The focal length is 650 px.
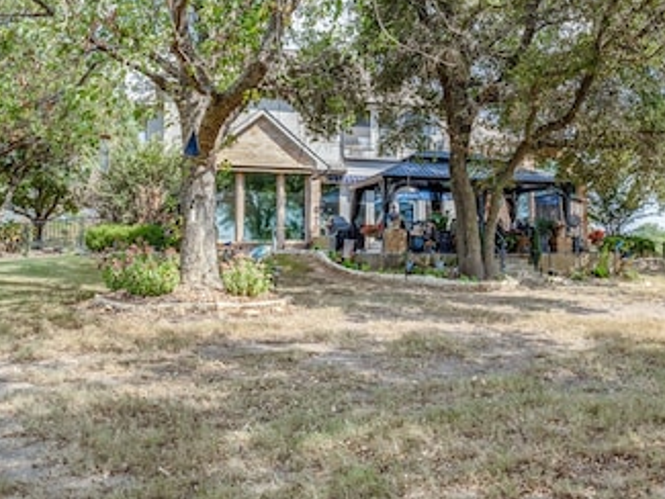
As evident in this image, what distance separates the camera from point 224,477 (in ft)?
11.7

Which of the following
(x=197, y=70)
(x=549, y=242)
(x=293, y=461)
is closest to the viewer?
(x=293, y=461)

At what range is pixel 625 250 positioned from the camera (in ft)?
69.7

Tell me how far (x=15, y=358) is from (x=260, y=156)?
1520 centimetres

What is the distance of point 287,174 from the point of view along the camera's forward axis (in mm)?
22043

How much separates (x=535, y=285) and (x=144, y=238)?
13.7 meters

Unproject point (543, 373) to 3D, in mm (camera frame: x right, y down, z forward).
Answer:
(1993, 1158, 5928)

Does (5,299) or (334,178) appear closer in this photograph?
(5,299)

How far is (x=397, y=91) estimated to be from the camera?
14.4 metres

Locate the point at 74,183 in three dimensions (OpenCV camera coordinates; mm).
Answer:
(-11684, -3134, 31280)

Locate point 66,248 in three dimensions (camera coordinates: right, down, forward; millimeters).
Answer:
(-11734, -117, 30641)

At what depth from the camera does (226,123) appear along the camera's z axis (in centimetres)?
1059

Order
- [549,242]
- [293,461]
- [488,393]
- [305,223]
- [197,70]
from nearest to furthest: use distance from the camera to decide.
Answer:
[293,461]
[488,393]
[197,70]
[549,242]
[305,223]

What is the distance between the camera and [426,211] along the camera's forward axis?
24.0 meters

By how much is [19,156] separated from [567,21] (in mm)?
26014

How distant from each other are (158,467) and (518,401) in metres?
2.61

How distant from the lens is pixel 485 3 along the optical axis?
11088 mm

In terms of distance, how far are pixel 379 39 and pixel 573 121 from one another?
16.3 ft

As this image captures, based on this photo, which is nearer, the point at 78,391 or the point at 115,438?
the point at 115,438

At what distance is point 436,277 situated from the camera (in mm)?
15121

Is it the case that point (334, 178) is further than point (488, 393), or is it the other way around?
point (334, 178)

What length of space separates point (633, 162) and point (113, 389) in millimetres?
13137

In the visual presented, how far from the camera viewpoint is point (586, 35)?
1142cm
